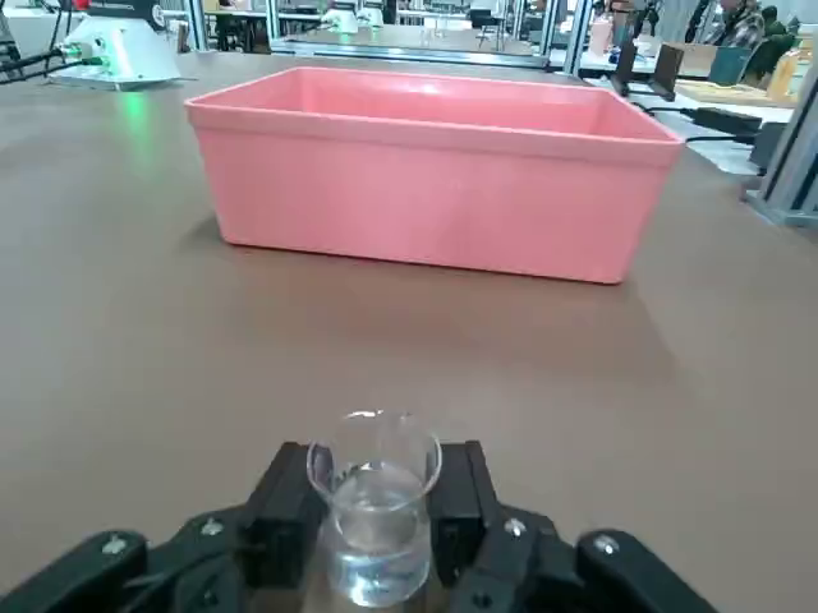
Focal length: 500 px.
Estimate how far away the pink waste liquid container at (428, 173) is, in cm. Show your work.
Real size ≈ 29.9 cm
Edge pixels: (199, 144), (659, 191)
Size in the image = sqrt((659 - 199)^2 + (191 - 144)^2) = 462 px
Depth = focal length * real size / size in the image = 500 * 29.9 / 462 = 32.4 cm
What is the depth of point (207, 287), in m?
0.32
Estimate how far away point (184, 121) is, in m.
0.72
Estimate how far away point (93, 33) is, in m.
0.89
